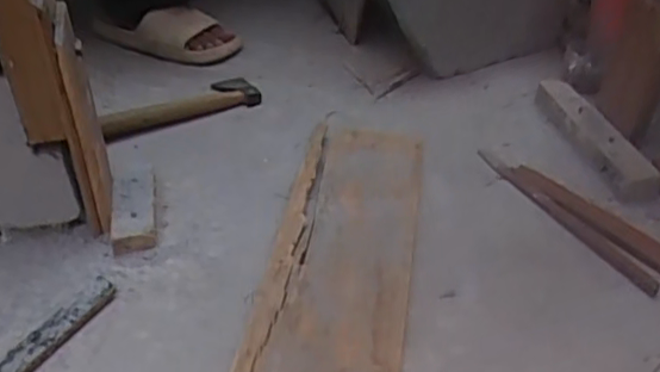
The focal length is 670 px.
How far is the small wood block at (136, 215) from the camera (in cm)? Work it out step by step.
Opposite edges: (132, 167), (135, 251)
Real size ≈ 10.8 cm
Size in the image = √((135 - 132)² + (251 - 167)²) = 84 px
Distance from the camera = focal length · real size / size in the image = 670 · 10.8 / 84 = 86.1 cm
